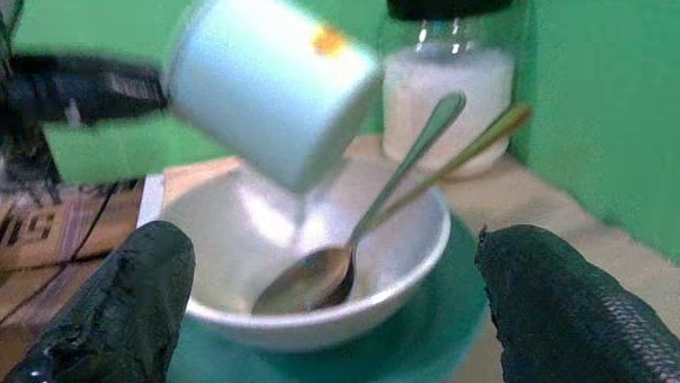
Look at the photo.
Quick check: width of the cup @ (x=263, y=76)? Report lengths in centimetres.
9.2 centimetres
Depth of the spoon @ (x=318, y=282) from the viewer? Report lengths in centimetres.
24.6 centimetres
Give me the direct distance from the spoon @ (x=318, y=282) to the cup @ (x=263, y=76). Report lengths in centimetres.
10.7 centimetres
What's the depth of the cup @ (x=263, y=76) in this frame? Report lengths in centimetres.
20.1 centimetres
